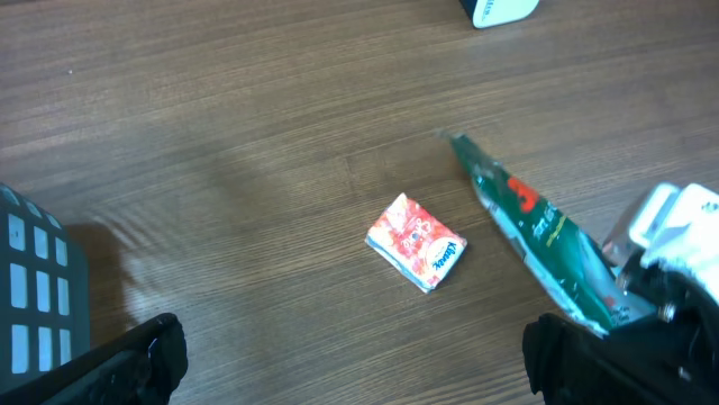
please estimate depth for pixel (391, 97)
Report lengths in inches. Maybe 15.6 in.
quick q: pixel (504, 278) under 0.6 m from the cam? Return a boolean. True
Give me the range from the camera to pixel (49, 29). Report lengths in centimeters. I'd say 39.8 cm.
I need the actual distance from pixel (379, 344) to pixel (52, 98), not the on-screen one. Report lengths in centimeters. It's about 40.6 cm.
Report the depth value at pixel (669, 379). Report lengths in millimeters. Around 61 mm.
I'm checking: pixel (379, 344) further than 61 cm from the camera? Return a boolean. False
